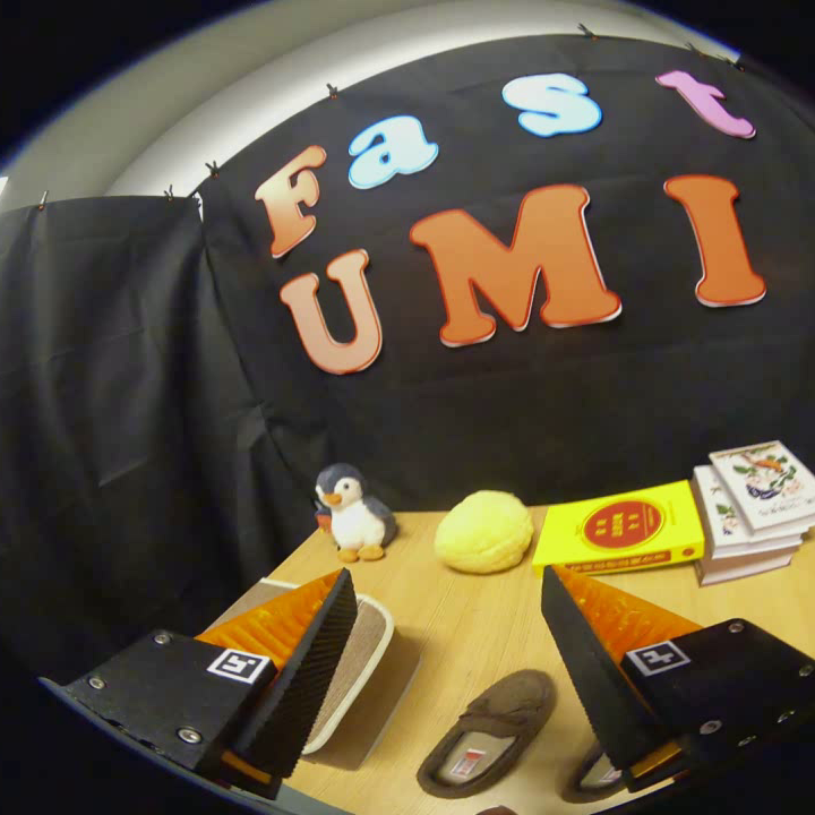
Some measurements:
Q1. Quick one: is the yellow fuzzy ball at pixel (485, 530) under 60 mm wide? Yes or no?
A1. No

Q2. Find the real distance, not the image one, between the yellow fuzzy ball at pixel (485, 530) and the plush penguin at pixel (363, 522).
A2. 26.3 cm

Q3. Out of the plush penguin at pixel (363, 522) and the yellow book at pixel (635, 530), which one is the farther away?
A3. The plush penguin

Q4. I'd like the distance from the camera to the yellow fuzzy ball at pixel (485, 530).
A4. 55.6 cm

